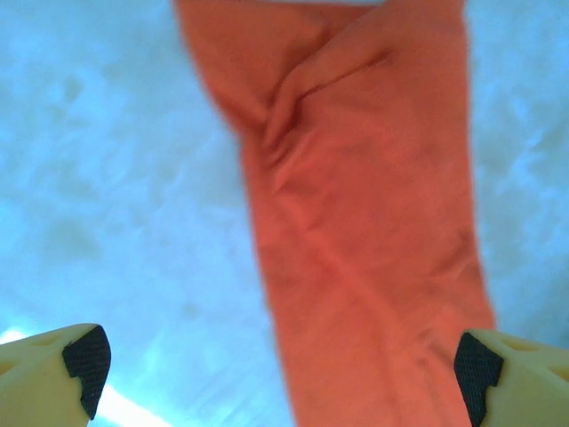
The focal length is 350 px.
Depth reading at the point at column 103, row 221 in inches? About 8.1 inches from the camera.
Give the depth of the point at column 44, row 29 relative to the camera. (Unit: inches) Maybe 7.5 inches.
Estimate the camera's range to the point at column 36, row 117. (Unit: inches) I'd estimate 7.6 inches.
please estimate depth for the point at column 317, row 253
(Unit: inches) That's 9.1 inches.
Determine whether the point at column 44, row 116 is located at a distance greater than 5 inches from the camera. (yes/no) Yes
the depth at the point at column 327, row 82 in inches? It's about 8.4 inches away.
